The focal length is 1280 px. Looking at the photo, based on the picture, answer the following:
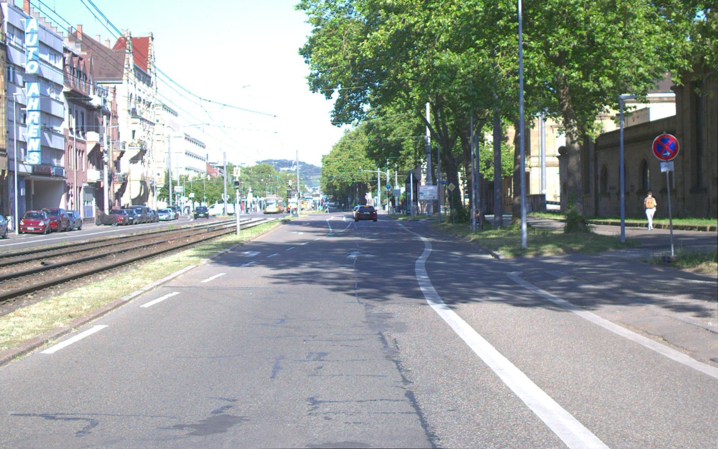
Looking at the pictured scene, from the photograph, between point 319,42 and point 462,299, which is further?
point 319,42

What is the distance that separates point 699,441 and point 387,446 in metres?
2.16

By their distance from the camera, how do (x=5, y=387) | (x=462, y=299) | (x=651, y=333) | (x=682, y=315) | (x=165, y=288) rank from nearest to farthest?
1. (x=5, y=387)
2. (x=651, y=333)
3. (x=682, y=315)
4. (x=462, y=299)
5. (x=165, y=288)

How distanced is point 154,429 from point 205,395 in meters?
1.48

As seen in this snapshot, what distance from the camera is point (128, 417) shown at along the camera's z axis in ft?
30.2

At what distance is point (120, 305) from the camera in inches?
726

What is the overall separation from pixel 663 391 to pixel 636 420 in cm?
167

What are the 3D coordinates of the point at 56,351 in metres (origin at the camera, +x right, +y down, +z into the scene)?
(-3.08, 1.34, 13.15)

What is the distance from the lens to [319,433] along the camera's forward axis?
8.71 metres

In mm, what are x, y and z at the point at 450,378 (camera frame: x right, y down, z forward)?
(833, 1397, 11354)

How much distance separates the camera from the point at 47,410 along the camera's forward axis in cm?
945

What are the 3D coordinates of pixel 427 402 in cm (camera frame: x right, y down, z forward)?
(55, 142, 1005)

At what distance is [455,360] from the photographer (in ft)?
41.6

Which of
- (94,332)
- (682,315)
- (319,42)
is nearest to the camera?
(94,332)

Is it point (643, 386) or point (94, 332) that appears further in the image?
point (94, 332)

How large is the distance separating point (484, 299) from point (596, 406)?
10821 mm

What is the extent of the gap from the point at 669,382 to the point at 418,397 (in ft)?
8.60

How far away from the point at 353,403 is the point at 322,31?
64.3 m

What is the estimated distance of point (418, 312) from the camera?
1844 centimetres

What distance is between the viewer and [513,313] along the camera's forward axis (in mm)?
18596

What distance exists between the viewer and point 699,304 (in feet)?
62.4

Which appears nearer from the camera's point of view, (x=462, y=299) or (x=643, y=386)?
(x=643, y=386)

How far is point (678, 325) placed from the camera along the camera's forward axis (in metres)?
16.6
